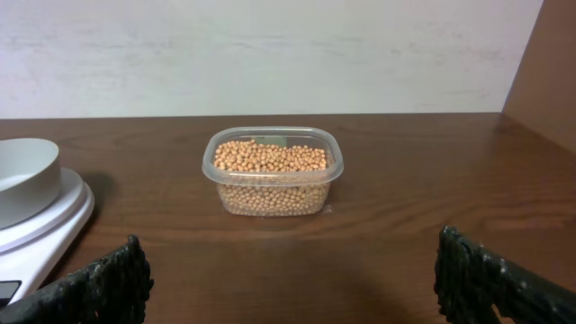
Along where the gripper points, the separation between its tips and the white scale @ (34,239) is 0.154 m.
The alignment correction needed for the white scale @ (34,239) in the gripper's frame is 0.249 m to the left and 0.119 m down.
